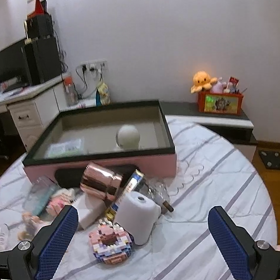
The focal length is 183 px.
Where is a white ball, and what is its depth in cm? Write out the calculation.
Location: (128, 136)
Edges: (115, 137), (140, 137)
Size in pixels = 140 - 115 = 25 px
Physical size ~ 4.2 cm
Distance = focal length * physical size / size in pixels = 183 * 4.2 / 25 = 30.7 cm
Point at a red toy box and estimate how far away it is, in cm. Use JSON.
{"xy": [221, 103], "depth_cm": 117.4}
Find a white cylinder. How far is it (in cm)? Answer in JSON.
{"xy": [138, 214], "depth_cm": 20.7}
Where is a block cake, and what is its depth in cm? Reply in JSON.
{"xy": [111, 242], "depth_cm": 20.4}
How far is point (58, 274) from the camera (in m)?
0.179
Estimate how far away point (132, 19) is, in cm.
108.1
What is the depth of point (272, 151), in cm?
141.0
